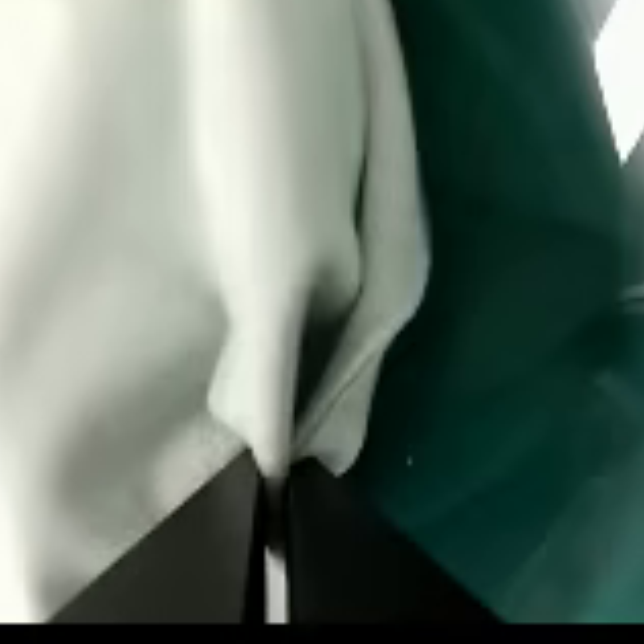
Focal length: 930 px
[request] Is the spot at (209, 564) or is the spot at (299, 478) the farther one from the camera?
[reply] spot at (299, 478)
[request] what depth is the spot at (332, 527) at
Report lengths in cm.
[reply] 12.9
[request] What's the z-distance of the spot at (324, 499) from the camera? Report lengths in cm.
[reply] 13.9
[request] Camera distance of the spot at (205, 580)? Report lengths in cm.
[reply] 11.2
[request] Work out how far the spot at (165, 568) is from the camera's viewpoint. Report lengths in cm.
[reply] 11.5
[request] Depth estimate for the spot at (238, 584), please. Report lengths in cm.
[reply] 11.3
